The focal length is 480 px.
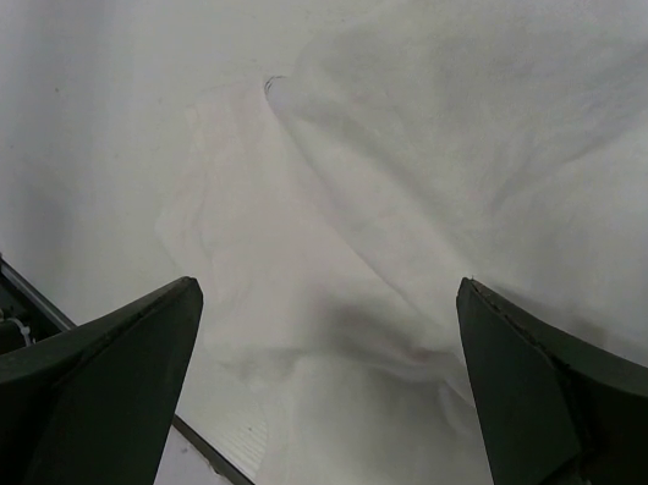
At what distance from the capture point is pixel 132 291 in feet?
1.283

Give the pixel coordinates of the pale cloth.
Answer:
[446, 120]

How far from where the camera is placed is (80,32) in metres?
0.399

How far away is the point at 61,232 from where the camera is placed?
1.511 feet

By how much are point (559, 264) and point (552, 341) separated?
0.103m

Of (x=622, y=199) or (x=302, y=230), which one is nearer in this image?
(x=622, y=199)

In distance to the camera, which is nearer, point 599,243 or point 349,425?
point 599,243

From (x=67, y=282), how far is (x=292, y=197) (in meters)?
0.305

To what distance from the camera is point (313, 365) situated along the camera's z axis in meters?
0.223

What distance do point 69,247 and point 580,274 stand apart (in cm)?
43.4

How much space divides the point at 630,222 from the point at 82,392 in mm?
179

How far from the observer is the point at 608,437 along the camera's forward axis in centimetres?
6.3

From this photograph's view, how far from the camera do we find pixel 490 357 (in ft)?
0.379

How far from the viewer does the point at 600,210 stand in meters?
0.174

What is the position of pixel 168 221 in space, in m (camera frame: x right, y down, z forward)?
(-0.111, -0.015, 0.349)

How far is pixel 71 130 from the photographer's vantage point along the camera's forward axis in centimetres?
42.7

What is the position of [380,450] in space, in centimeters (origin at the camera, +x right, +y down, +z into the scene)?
(2.4, 8.9, 20.3)

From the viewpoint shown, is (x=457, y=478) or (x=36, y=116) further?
(x=36, y=116)
